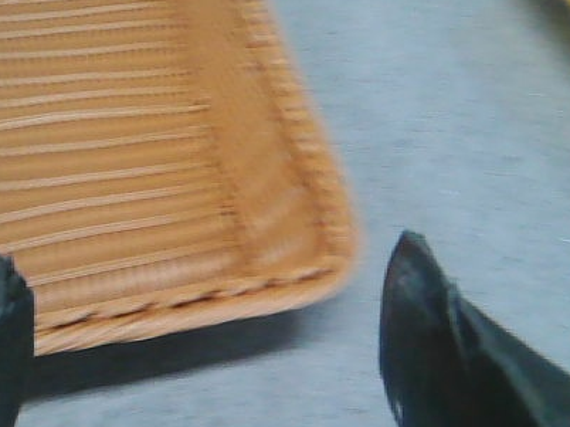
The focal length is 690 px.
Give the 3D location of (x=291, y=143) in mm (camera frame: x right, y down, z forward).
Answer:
(3, -33, 327)

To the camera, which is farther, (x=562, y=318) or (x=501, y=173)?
(x=501, y=173)

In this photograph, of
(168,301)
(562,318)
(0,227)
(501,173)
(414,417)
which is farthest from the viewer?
(501,173)

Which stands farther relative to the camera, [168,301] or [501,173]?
[501,173]

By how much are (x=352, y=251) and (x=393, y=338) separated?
0.177 m

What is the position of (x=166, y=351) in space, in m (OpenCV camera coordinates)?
(-0.054, 0.062, 0.318)

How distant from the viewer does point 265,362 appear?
0.322m

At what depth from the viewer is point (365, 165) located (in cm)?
41.4

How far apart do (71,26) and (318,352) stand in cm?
27.3

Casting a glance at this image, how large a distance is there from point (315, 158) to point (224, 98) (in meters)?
0.093

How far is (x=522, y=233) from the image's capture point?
395 millimetres

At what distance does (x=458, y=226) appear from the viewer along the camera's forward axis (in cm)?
39.3

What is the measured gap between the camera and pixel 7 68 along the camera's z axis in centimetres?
41.6

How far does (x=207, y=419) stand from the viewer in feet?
0.991

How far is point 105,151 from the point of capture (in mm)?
379

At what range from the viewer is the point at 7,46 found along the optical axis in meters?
0.429

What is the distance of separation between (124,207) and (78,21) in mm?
169

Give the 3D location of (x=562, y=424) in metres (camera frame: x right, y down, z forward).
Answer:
(0.028, 0.021, 0.075)

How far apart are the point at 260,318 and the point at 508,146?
203mm

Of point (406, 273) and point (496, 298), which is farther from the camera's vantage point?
point (496, 298)

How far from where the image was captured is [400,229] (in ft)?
1.263

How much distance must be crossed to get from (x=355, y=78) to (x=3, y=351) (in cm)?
39.8

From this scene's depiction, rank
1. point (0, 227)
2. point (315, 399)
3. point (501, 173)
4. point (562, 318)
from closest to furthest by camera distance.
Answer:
point (315, 399) → point (0, 227) → point (562, 318) → point (501, 173)
